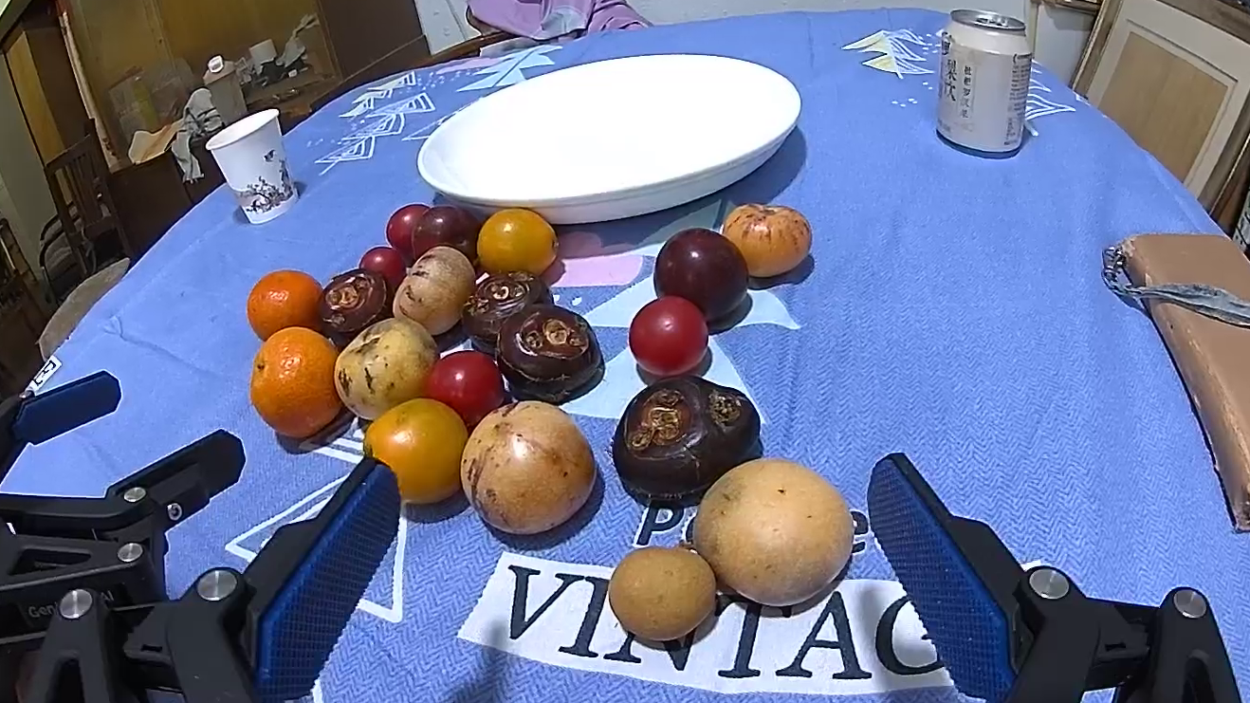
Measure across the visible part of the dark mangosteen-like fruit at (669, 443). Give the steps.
Real size ≈ 4.7 cm
Edge pixels: (620, 478), (742, 394)
Size in pixels = √((742 − 620)² + (478 − 394)²) = 148 px
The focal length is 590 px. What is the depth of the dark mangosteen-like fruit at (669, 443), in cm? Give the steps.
Distance = focal length × real size ÷ size in pixels = 590 × 4.7 ÷ 148 = 18.7 cm
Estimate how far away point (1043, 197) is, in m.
0.29
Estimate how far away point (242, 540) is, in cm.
18.1
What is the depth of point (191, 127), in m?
1.17
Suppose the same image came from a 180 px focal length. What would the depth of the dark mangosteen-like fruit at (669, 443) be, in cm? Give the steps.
Distance = focal length × real size ÷ size in pixels = 180 × 4.7 ÷ 148 = 5.7 cm
